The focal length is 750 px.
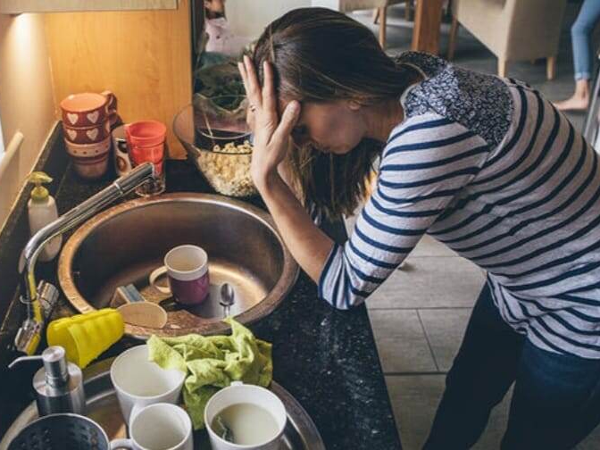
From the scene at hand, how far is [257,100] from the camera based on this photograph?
1080mm

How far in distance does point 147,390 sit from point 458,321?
161 centimetres

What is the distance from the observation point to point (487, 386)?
1.56 meters

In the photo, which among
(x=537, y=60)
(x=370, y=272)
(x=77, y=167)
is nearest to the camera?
(x=370, y=272)

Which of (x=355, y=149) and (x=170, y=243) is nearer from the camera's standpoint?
(x=355, y=149)

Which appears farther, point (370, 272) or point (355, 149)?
point (355, 149)

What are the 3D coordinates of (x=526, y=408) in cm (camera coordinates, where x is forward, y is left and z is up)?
(138, -42, -34)

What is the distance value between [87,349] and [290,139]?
1.40ft

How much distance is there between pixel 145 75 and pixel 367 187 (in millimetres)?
570

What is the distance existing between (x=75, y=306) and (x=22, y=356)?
0.53 ft

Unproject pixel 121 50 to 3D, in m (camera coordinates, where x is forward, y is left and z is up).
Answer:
(1.59, 0.37, 0.37)

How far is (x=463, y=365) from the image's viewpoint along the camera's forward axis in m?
1.57

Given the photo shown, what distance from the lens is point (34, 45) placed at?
1475 mm

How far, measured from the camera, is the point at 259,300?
4.90 ft

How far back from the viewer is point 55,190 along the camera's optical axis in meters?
1.49

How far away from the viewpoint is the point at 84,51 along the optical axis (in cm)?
159

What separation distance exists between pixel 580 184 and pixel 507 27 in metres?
3.01

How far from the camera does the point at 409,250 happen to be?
1.03m

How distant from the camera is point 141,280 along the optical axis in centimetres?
154

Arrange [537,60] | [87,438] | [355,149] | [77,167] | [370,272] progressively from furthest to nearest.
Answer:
[537,60] > [77,167] > [355,149] > [370,272] > [87,438]

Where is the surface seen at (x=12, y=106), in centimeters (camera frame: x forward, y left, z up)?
(131, 49, 20)

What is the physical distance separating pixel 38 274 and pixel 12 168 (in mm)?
185
